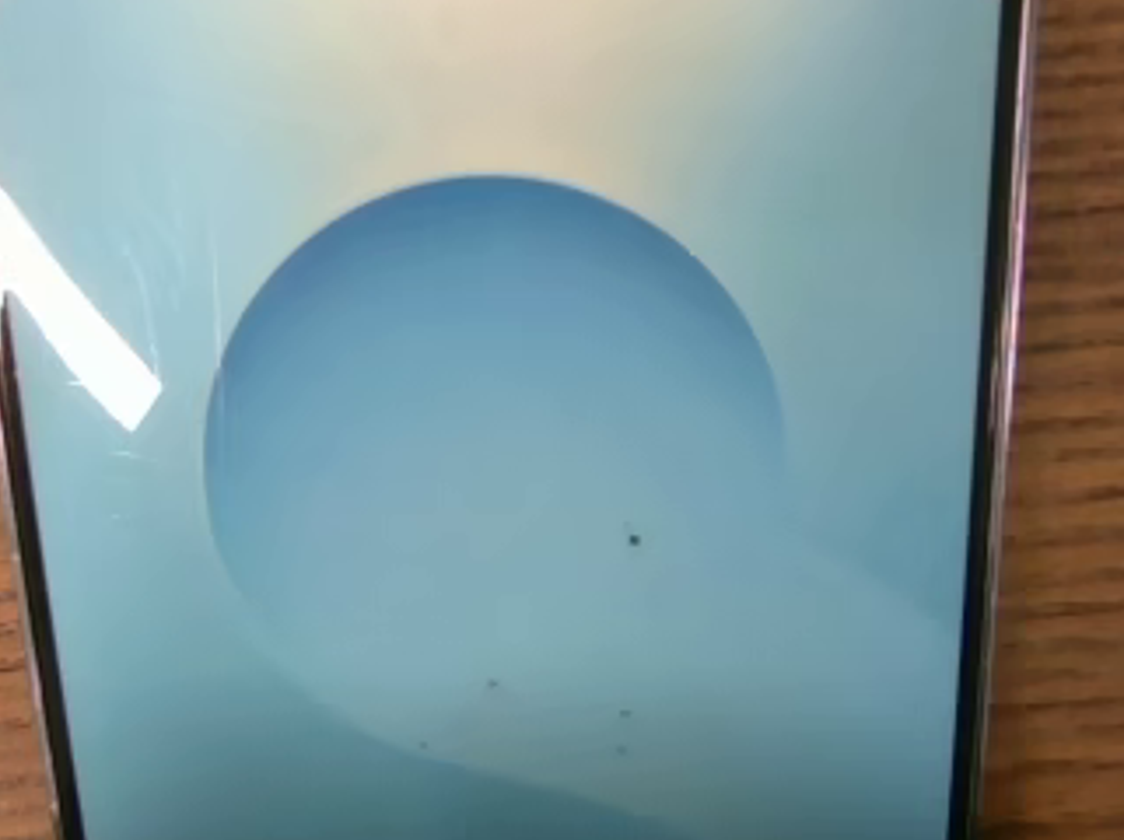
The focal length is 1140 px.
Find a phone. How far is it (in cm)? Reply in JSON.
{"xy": [495, 215], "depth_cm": 7.7}
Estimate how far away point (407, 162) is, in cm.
7.6
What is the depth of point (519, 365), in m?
0.079
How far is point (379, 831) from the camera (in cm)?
8.7
